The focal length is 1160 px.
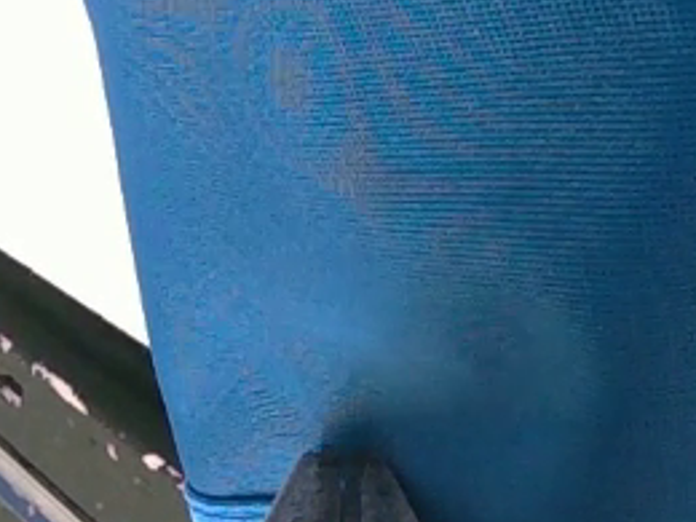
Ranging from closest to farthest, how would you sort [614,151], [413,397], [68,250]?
[614,151] < [413,397] < [68,250]

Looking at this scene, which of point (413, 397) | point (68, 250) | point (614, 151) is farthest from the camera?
point (68, 250)

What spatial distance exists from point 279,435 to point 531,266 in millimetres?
55

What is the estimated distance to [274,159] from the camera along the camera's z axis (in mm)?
125

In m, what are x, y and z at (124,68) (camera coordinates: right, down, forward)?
(-0.027, -0.023, 0.140)

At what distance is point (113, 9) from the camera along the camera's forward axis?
13.5 cm

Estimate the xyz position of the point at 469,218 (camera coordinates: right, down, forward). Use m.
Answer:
(0.011, -0.004, 0.109)

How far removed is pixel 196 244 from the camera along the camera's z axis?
0.145 meters

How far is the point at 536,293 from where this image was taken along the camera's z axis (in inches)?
4.26

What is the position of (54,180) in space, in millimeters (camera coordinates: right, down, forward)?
(-56, -15, 223)

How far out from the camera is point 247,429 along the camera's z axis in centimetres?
15.5

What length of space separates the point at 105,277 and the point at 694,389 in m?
0.140

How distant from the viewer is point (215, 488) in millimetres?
168

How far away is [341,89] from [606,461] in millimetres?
45

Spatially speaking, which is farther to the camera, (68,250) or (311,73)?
(68,250)

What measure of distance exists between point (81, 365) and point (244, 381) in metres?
0.119

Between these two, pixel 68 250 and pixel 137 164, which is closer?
pixel 137 164

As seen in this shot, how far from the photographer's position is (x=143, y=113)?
141mm

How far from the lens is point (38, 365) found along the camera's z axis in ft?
0.882

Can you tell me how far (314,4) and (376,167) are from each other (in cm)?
1.7

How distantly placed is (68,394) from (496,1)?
18.8cm

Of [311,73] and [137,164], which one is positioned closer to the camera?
[311,73]

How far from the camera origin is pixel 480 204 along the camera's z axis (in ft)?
0.353
